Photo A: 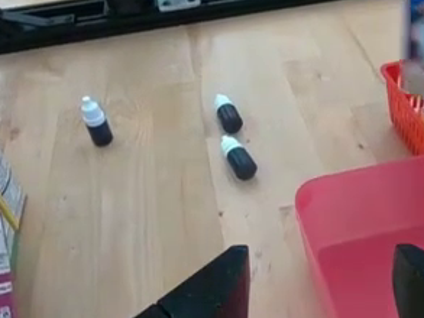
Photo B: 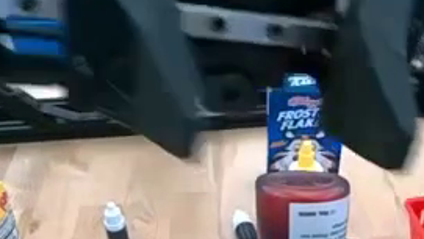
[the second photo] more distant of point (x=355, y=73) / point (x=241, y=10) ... point (x=241, y=10)
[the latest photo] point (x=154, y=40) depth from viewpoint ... 12.5 cm
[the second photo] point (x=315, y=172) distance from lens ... 10.2 cm
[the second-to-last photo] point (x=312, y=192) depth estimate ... 30.0 cm
